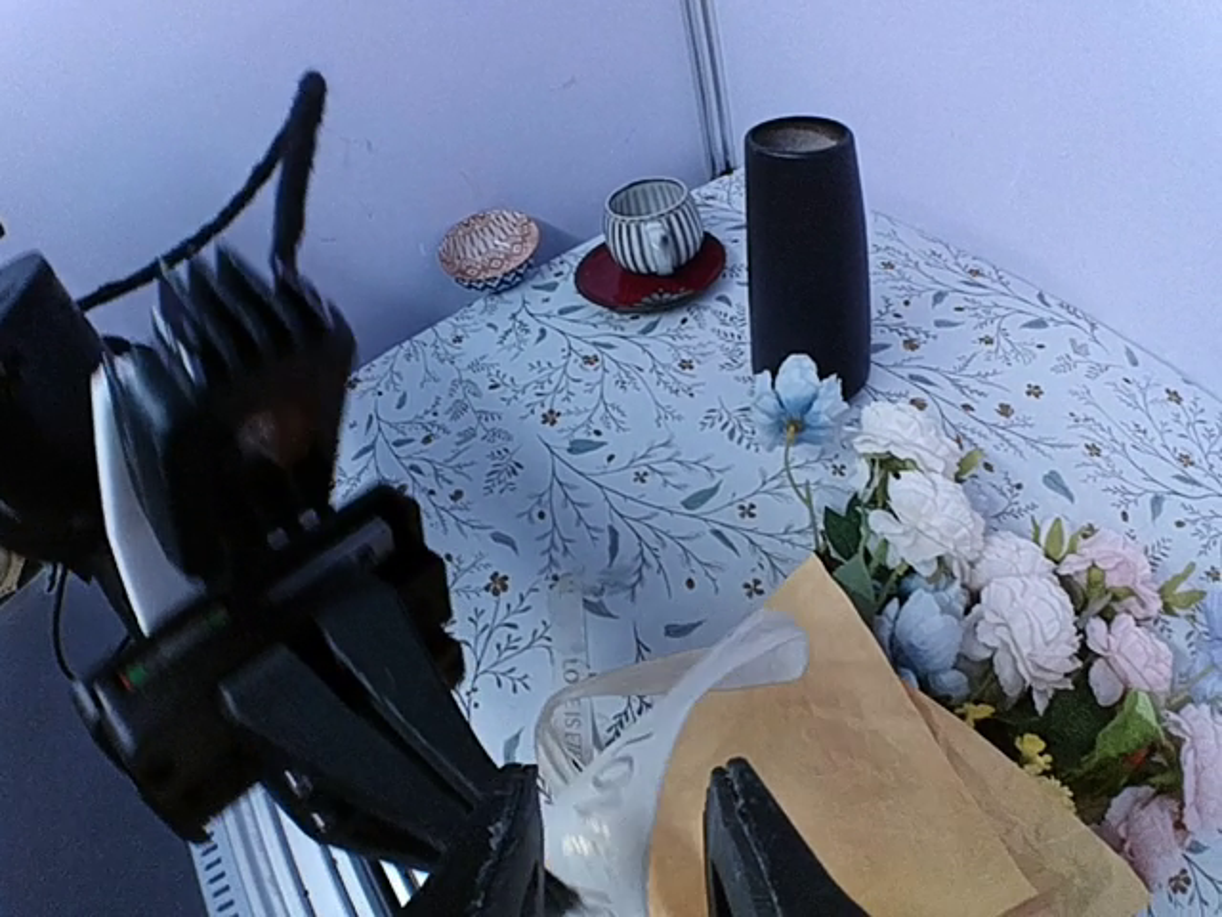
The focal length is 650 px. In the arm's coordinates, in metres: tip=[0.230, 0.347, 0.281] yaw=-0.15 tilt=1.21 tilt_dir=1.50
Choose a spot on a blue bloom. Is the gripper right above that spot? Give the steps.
Blue bloom: pixel (804, 409)
Spot straight below the gripper: (729, 895)
Error right in the image ≈ 0.081 m
Error up in the image ≈ 0.260 m
Image right, in the arm's axes = (cos(yaw), sin(yaw)) = (cos(-0.15), sin(-0.15)) = (0.989, -0.149)
Image up, in the arm's axes = (-sin(yaw), cos(yaw)) = (0.149, 0.989)
Move = error right × image right + error up × image up = 0.081 × (0.989, -0.149) + 0.260 × (0.149, 0.989) = (0.119, 0.245) m
Goal = tip + move = (0.230, 0.347) + (0.119, 0.245) = (0.349, 0.592) m
Length of the move = √(0.119² + 0.245²) = 0.272 m
Lined up (within 0.02 m)? 0.272 ≥ 0.02, so no
